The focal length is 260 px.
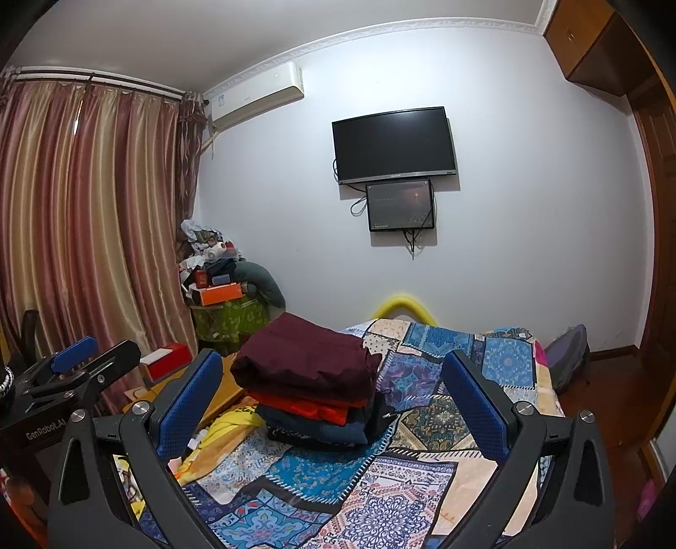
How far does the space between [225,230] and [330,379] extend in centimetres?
192.8

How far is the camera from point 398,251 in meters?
1.581

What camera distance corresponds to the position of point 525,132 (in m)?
1.086

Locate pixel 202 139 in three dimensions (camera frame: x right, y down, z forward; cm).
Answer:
(-117.6, -130.0, 193.7)

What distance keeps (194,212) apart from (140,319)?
1.084 meters

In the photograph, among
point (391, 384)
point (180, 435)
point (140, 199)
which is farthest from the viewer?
point (140, 199)

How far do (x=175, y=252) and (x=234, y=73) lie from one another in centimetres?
162.9

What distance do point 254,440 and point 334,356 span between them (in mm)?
309

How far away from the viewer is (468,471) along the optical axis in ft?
1.041

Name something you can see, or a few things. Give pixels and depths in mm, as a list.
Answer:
- patchwork quilt (380,498): 312 mm
- maroon garment (304,359): 470 mm

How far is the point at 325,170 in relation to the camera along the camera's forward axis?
1635 mm

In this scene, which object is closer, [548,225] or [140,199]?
[548,225]

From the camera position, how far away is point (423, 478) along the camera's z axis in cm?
34.2

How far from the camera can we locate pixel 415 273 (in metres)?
1.567

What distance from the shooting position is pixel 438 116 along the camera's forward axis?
124.0cm

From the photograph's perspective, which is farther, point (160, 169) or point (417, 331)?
point (160, 169)

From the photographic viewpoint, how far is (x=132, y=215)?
4.640 ft

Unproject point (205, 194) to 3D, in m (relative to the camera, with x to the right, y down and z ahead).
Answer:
(-1.119, -0.774, 2.059)
